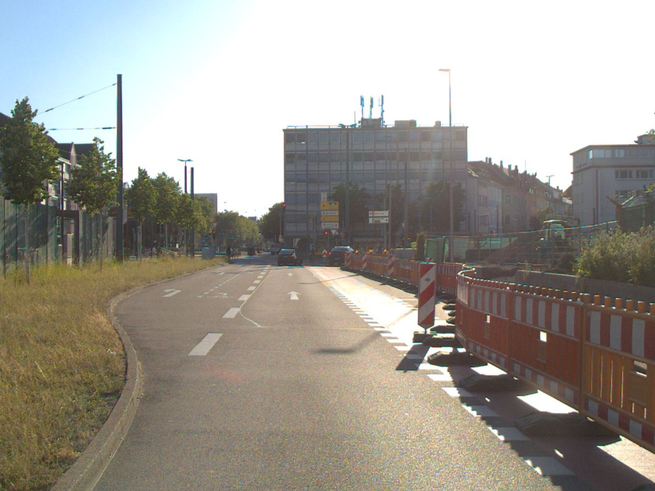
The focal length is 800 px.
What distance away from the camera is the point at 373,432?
6.70 metres

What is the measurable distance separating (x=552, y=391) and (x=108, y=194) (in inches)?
1138

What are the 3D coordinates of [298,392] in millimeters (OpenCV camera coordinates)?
(-303, 1481, 8431)

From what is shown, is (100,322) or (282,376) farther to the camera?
(100,322)

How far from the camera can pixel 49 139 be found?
83.4ft

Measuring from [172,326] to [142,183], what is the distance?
30784 millimetres

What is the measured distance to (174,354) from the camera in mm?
11409

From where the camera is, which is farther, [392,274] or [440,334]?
[392,274]

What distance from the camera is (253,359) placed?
36.5ft

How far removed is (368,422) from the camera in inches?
281

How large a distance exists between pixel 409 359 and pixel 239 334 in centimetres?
386

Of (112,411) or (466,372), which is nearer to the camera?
(112,411)

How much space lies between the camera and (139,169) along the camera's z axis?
44925 millimetres

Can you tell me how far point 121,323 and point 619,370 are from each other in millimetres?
11510

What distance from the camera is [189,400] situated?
800 cm

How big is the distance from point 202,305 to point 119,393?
13.5m

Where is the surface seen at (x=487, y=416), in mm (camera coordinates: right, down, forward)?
(1481, 1512, 7458)

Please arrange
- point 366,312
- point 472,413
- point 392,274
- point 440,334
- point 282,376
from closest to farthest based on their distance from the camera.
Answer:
point 472,413, point 282,376, point 440,334, point 366,312, point 392,274

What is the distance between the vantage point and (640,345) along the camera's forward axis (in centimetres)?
585

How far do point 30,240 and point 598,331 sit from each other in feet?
85.6

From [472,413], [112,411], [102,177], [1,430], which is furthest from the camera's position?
[102,177]

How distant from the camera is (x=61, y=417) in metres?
6.26

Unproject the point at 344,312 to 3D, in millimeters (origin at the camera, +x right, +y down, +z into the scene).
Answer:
(430, 1582, 19924)
